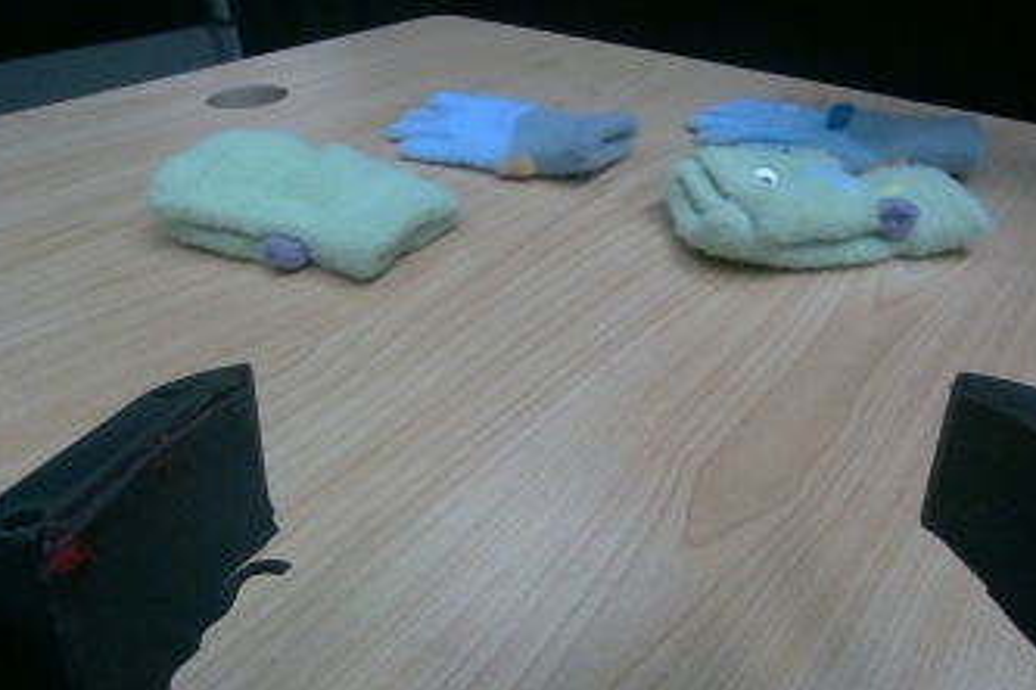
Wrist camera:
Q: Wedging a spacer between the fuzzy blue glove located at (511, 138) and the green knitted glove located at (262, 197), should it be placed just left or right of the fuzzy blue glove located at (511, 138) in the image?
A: left
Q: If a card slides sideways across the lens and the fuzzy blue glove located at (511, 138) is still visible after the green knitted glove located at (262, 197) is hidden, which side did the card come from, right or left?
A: left
